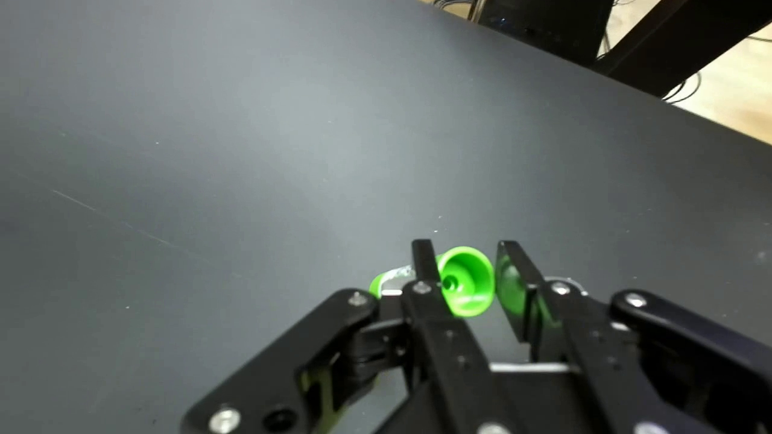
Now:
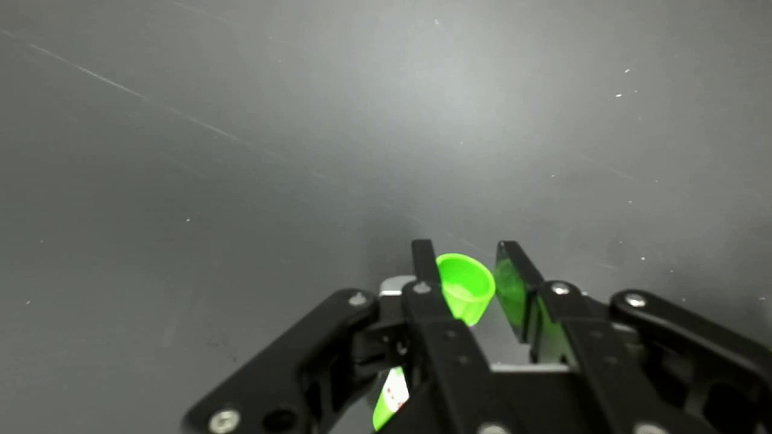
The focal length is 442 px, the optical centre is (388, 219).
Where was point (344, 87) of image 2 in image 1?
[260, 216]
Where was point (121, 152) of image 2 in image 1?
[77, 254]
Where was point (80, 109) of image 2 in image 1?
[47, 219]
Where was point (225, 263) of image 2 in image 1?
[154, 341]
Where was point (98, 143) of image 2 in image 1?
[57, 246]
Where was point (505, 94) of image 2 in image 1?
[367, 226]
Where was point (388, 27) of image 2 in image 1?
[293, 179]
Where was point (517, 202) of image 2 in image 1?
hidden
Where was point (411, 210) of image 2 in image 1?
[303, 301]
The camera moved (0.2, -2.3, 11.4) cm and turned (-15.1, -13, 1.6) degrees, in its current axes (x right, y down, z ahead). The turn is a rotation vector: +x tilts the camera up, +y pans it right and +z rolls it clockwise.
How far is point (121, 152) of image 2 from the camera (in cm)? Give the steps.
Same point in image 1: (77, 254)
Lens distortion: small
Without the rotation = (77, 254) rotated by (15.1, 13, -1.6) degrees = (205, 145)
Disparity in x = 205 − 121 = 84 px
Pixels from centre = 205 − 388 = -183 px
Depth = (focal length × move right − pixels from centre × move ahead) ÷ disparity = (442 × 0.2 − (-183) × 11.4) ÷ 84 = (88.4 − (-2086.2)) ÷ 84 = 2174.6 ÷ 84 = 25.9 cm
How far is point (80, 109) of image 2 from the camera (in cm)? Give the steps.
Same point in image 1: (47, 219)
Lens distortion: small
Without the rotation = (47, 219) rotated by (15.1, 13, -1.6) degrees = (177, 115)
Disparity in x = 177 − 80 = 97 px
Pixels from centre = 177 − 388 = -211 px
Depth = (focal length × move right − pixels from centre × move ahead) ÷ disparity = (442 × 0.2 − (-211) × 11.4) ÷ 97 = (88.4 − (-2405.4)) ÷ 97 = 2493.8 ÷ 97 = 25.7 cm
